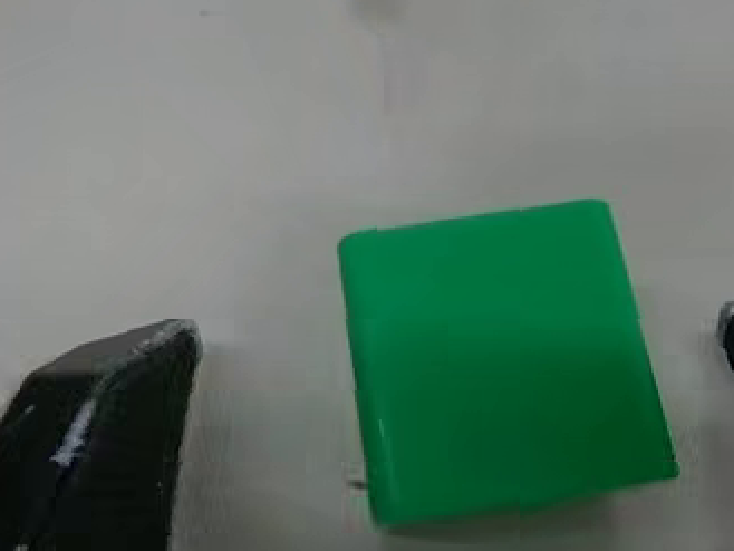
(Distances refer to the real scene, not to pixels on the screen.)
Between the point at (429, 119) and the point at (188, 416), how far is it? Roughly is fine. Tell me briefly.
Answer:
I get 52 mm.
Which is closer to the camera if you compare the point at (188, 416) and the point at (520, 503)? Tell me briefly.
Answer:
The point at (520, 503), it seems.
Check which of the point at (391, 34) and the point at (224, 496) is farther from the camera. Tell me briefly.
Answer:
Probably the point at (391, 34).
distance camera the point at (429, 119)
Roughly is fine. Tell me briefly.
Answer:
123 mm.
